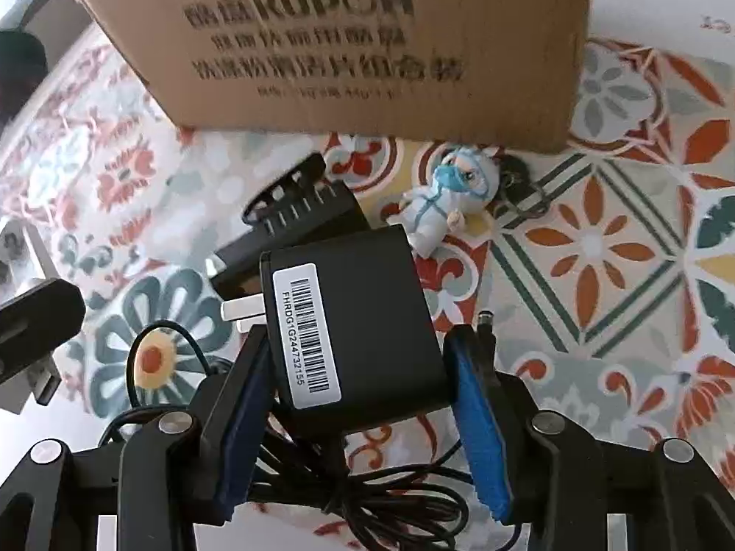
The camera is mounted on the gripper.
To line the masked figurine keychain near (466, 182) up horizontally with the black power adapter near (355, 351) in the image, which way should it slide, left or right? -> left
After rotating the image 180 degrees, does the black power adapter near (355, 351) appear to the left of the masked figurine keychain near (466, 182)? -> no
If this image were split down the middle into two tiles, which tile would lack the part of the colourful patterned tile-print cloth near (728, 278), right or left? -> left
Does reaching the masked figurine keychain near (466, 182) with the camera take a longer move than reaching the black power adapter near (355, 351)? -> yes
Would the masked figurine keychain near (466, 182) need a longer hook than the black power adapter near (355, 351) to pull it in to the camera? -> yes
